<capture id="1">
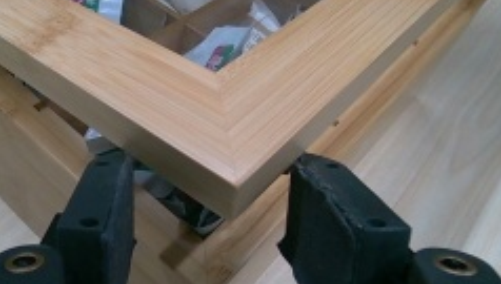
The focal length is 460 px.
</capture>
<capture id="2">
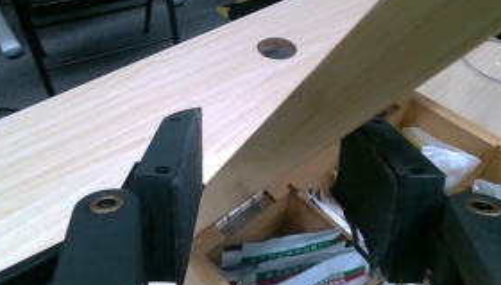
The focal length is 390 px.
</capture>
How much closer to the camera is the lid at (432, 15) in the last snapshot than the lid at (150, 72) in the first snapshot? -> 3.8 centimeters.
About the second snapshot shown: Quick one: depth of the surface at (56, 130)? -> 36.8 centimeters.
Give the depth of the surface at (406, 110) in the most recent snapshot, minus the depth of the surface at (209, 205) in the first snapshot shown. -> 22.2 centimeters.
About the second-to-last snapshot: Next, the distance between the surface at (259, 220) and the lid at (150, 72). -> 5.1 centimeters.
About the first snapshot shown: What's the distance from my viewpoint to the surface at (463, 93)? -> 32.3 centimeters.
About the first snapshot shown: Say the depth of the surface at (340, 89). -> 10.0 centimeters.
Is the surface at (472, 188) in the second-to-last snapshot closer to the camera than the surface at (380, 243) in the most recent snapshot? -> No.
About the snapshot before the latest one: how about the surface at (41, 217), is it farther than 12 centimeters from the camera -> Yes.
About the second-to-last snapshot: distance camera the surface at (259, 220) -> 12.3 centimeters.
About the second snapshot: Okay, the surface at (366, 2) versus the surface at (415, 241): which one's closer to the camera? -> The surface at (415, 241).
